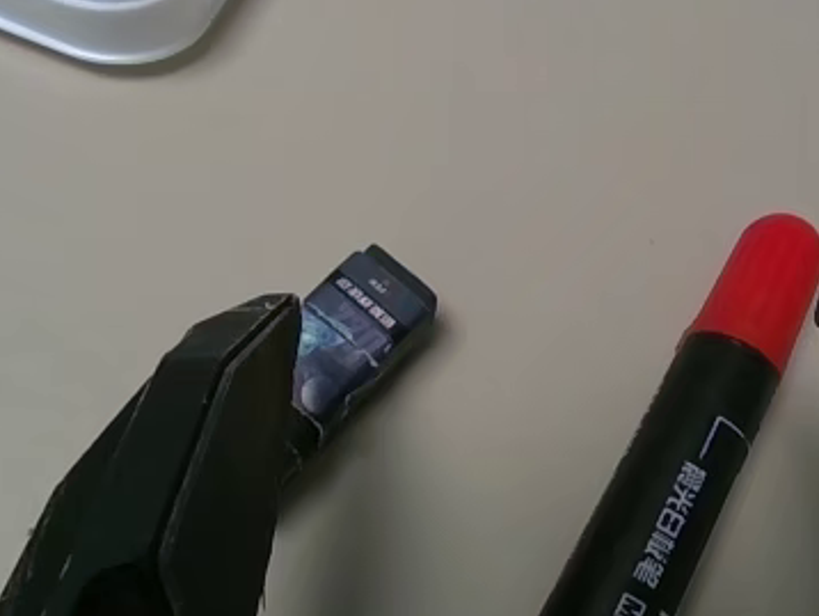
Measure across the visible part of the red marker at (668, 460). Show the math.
Actual size ≈ 1.6 cm
Opposite edges: (632, 442), (728, 491)
Size in the image = √((728 - 632)² + (491 - 442)²) = 108 px
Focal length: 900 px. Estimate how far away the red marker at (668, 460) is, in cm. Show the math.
Depth = focal length × actual size / size in the image = 900 × 1.6 / 108 = 13.3 cm
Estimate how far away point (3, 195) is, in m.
0.16
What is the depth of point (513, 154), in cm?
18.0
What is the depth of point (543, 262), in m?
0.17
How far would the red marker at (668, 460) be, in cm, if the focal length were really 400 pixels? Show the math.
Depth = focal length × actual size / size in the image = 400 × 1.6 / 108 = 5.9 cm
